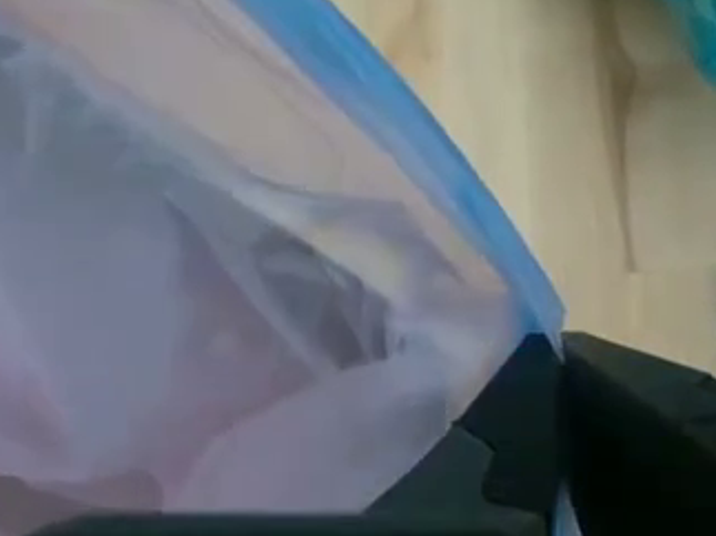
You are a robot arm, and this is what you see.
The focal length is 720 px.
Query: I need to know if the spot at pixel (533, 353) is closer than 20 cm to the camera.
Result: yes
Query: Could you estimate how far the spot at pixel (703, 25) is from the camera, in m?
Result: 0.256 m
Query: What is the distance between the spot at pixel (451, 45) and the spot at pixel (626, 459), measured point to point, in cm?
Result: 34.5 cm
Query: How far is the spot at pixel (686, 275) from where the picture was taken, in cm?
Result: 32.3 cm
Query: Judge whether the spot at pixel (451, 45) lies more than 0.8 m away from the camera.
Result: no
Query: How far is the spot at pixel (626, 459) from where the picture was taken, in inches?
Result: 2.5 in
